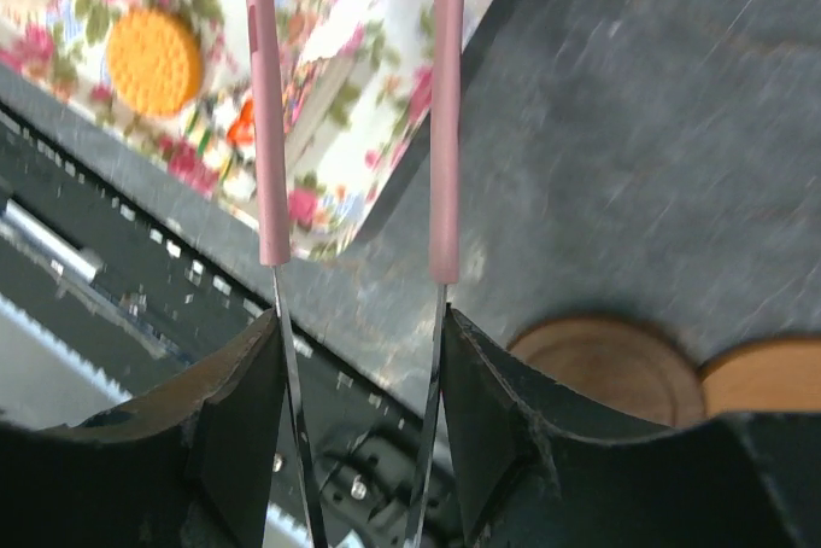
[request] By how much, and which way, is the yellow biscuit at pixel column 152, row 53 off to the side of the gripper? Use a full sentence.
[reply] The lateral shift required before the jaws line up with the yellow biscuit at pixel column 152, row 53 is 9.7 centimetres to the left.
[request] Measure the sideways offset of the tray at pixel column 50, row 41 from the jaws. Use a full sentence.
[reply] The arm's lateral step to align the jaws with the tray at pixel column 50, row 41 is 16.1 centimetres to the left.
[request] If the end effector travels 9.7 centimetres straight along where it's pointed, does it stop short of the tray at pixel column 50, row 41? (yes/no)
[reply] yes
